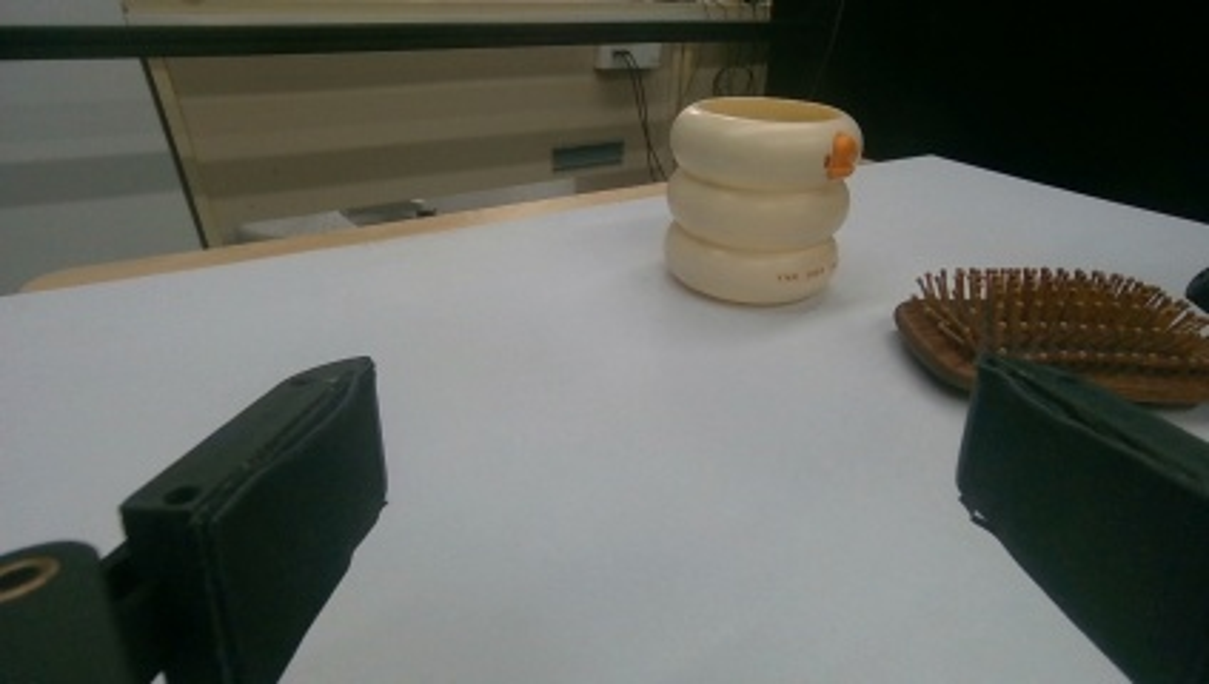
**Question:** Not the length, the width: how wide is the cup? Report lengths in centimeters. Tell me briefly.
**Answer:** The cup: about 9.6 cm.

**Question:** what is distance between the brush at (1053, 323) and the cup at (757, 200)
Report lengths in centimeters. Answer in a sentence.
**Answer:** My estimate is 14.7 cm.

